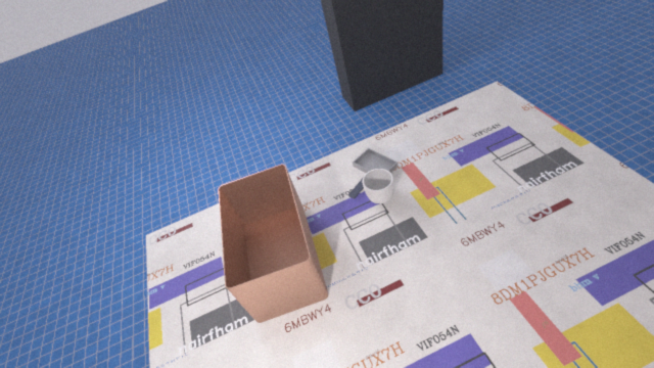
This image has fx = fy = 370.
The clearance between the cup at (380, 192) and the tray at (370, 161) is 0.8 cm.
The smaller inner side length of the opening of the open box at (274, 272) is 14.6 cm.
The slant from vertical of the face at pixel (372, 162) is 90°.
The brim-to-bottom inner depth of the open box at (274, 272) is 14.1 cm.
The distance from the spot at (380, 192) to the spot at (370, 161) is 15.2 cm.
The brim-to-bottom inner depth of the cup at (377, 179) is 4.7 cm.
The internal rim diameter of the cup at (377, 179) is 6.2 cm.
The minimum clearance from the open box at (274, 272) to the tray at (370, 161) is 16.7 cm.
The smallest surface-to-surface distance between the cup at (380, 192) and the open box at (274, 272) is 14.5 cm.
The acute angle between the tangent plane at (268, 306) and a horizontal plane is 90°.
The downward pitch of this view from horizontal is 46°.
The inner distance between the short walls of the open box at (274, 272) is 24.9 cm.
